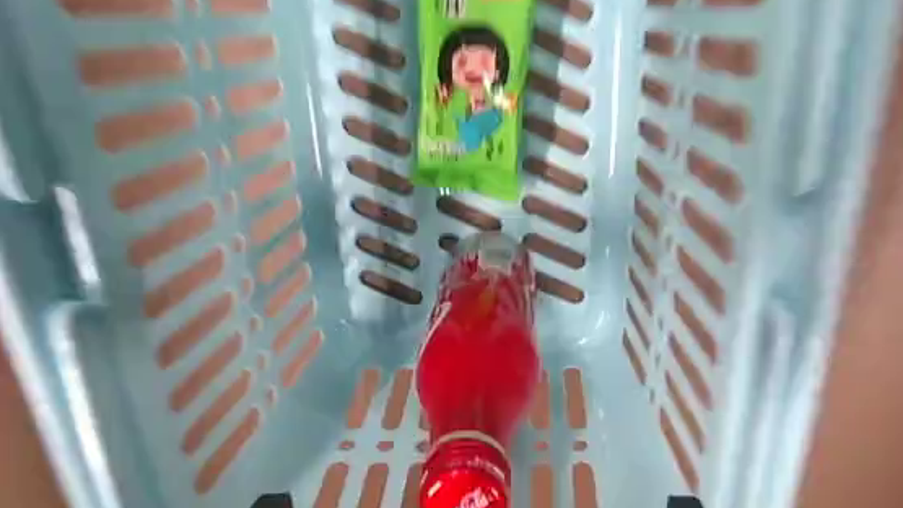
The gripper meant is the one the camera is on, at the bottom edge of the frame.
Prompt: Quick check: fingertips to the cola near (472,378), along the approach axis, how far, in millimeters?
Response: Estimated 79 millimeters.

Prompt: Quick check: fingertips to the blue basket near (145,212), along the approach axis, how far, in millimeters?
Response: Estimated 62 millimeters.

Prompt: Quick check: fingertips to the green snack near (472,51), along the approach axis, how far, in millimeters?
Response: Estimated 145 millimeters.

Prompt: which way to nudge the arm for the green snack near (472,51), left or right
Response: It's left for the green snack near (472,51).

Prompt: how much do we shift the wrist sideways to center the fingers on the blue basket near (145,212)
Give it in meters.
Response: 0.117 meters left or so.

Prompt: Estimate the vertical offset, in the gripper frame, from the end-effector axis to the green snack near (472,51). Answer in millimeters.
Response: It's 142 millimeters up in the gripper's frame.

